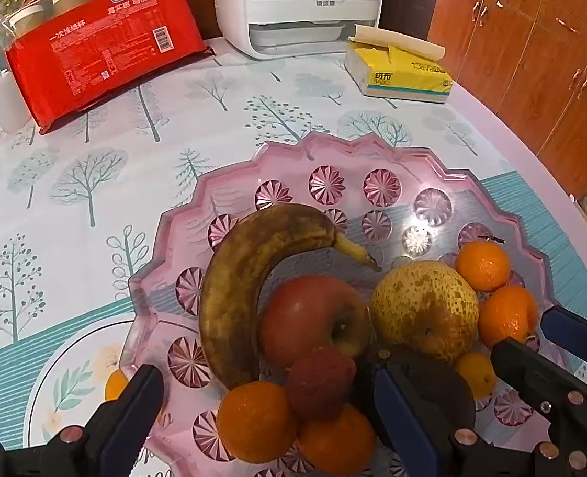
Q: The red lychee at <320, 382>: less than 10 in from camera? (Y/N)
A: Y
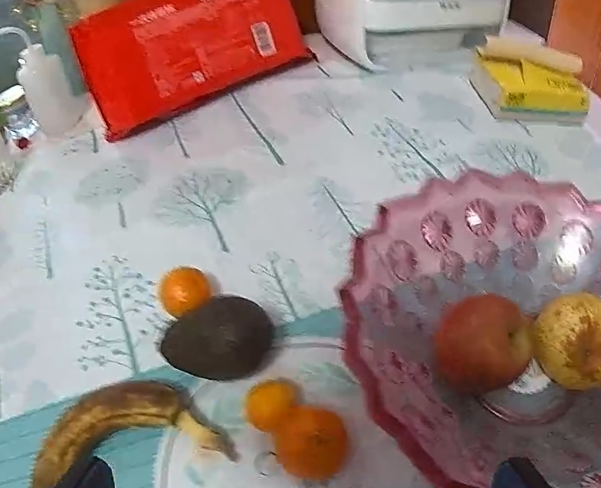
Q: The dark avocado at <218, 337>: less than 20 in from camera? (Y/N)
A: Y
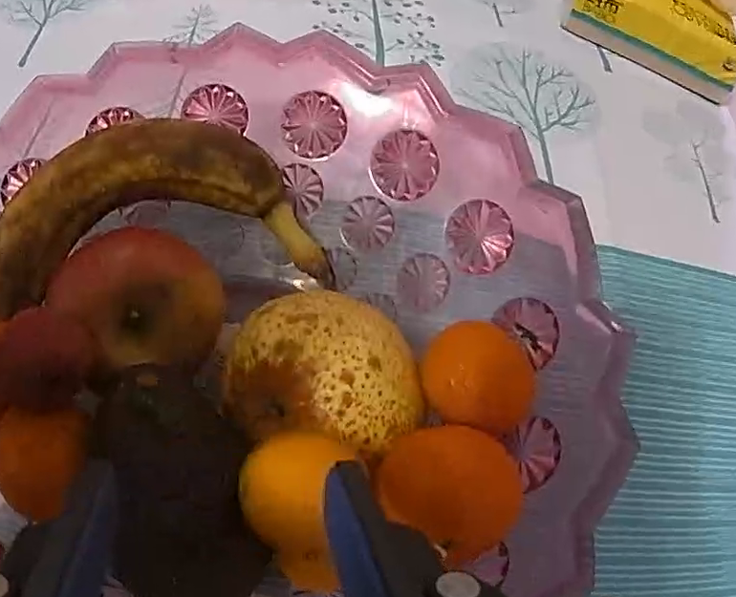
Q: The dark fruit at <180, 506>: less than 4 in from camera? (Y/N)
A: N
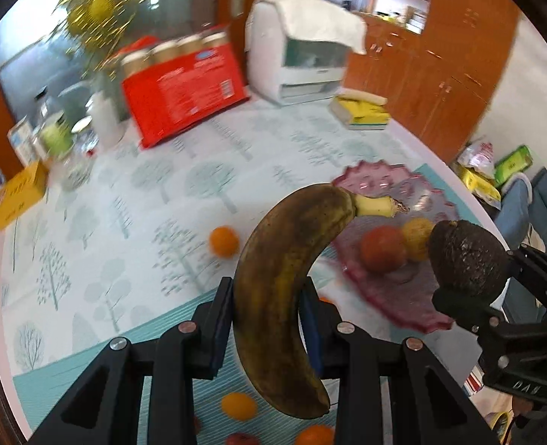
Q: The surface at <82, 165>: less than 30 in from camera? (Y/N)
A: Y
